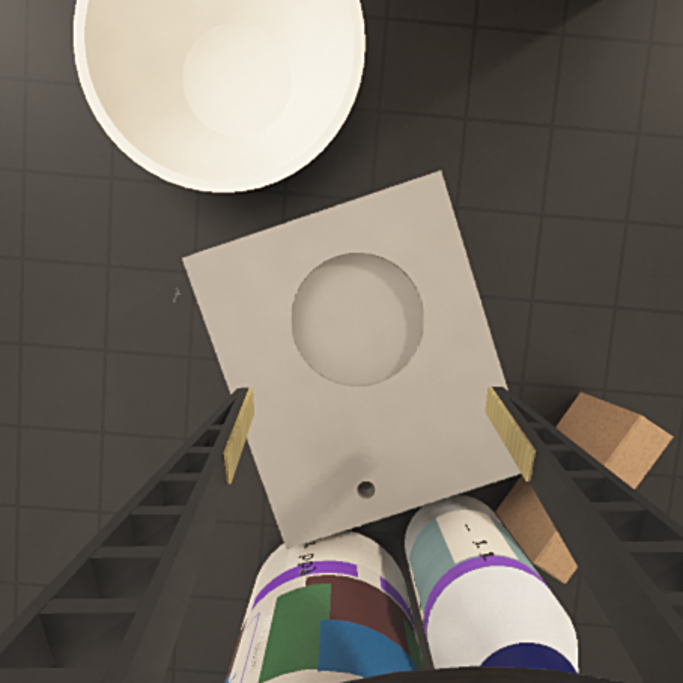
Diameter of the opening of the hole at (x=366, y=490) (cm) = 0.7
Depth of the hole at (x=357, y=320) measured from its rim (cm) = 0.4
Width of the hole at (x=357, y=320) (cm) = 4.8
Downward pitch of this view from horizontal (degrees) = 85
